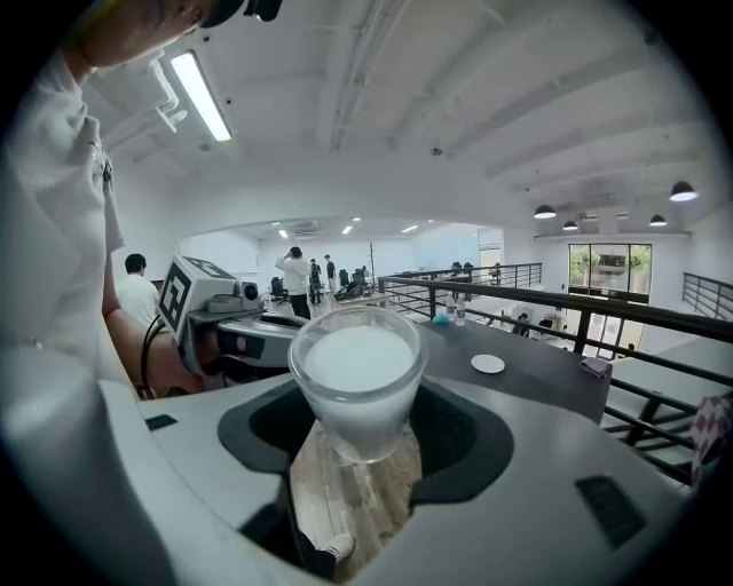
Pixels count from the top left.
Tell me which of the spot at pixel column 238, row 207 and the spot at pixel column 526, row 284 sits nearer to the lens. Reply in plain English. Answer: The spot at pixel column 238, row 207 is nearer the lens.
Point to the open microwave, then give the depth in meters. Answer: I can't spot any open microwave.
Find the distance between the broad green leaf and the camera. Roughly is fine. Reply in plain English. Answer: The camera can't see the broad green leaf from here.
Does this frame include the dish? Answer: yep
